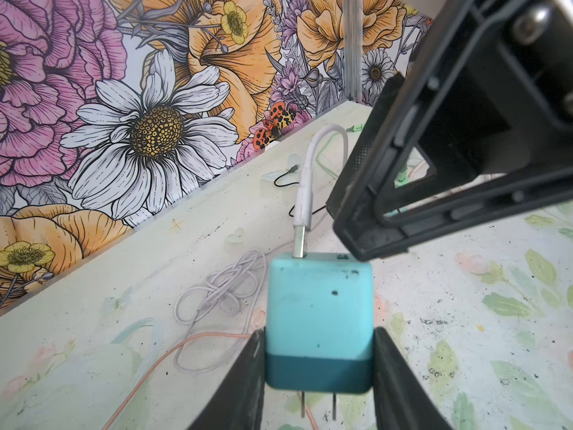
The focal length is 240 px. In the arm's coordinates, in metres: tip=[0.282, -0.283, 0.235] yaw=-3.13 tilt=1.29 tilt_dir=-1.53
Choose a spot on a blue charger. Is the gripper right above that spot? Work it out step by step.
Blue charger: pixel (319, 297)
Where the gripper would land: (317, 346)
Offset right in the image ~ 0.003 m
Offset up in the image ~ 0.009 m
Image right, in the arm's axes = (cos(yaw), sin(yaw)) = (cos(-3.13), sin(-3.13)) = (-1.000, -0.012)
Image up, in the arm's axes = (-sin(yaw), cos(yaw)) = (0.012, -1.000)
Move = offset right * image right + offset up * image up = 0.003 * (-1.000, -0.012) + 0.009 * (0.012, -1.000) = (-0.003, -0.009) m
Goal = tip + move = (0.282, -0.283) + (-0.003, -0.009) = (0.279, -0.292) m
Distance to move = sqrt((-0.003)**2 + (-0.009)**2) = 0.009 m
Lined up (within 0.02 m)? 0.009 < 0.02, so yes
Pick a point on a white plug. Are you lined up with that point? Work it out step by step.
White plug: pixel (304, 201)
Where the gripper would land: (317, 346)
Offset right in the image ~ -0.001 m
Offset up in the image ~ 0.045 m
Image right, in the arm's axes = (cos(yaw), sin(yaw)) = (cos(-3.13), sin(-3.13)) = (-1.000, -0.012)
Image up, in the arm's axes = (-sin(yaw), cos(yaw)) = (0.012, -1.000)
Move = offset right * image right + offset up * image up = -0.001 * (-1.000, -0.012) + 0.045 * (0.012, -1.000) = (0.002, -0.045) m
Goal = tip + move = (0.282, -0.283) + (0.002, -0.045) = (0.284, -0.328) m
Distance to move = sqrt(0.002**2 + (-0.045)**2) = 0.045 m
Lined up (within 0.02 m)? 0.045 >= 0.02, so no
